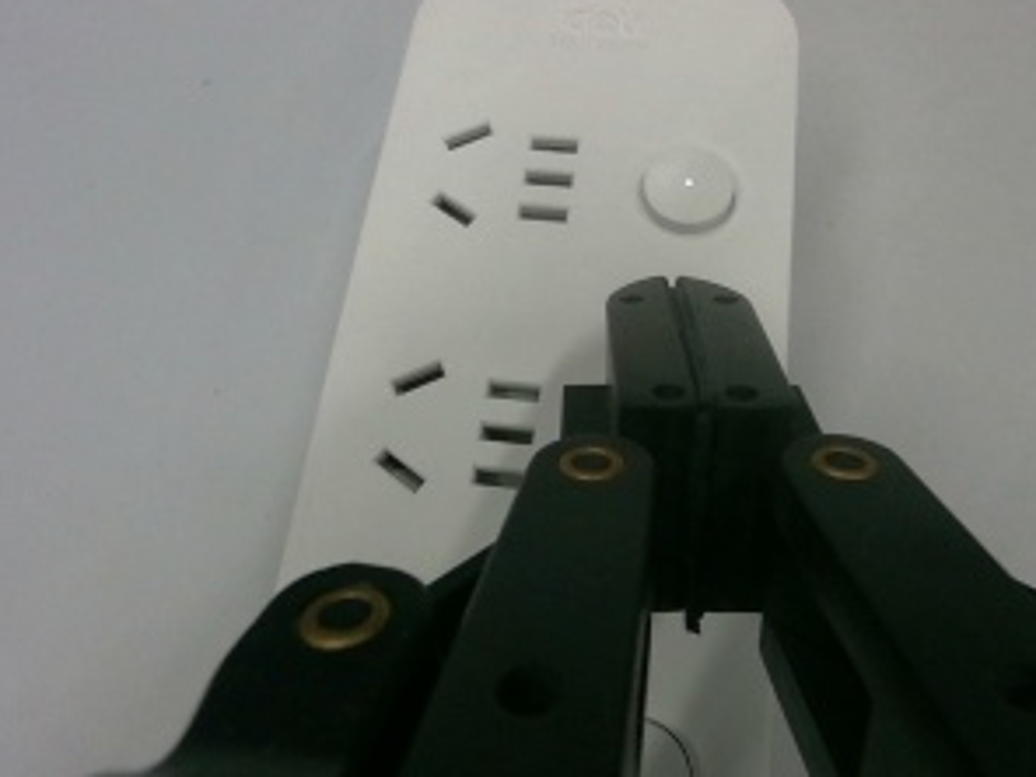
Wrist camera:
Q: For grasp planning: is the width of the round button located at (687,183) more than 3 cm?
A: no
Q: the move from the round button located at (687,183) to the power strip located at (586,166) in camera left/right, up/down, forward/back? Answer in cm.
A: left 1.6 cm, then up 0.4 cm, then forward 0.4 cm
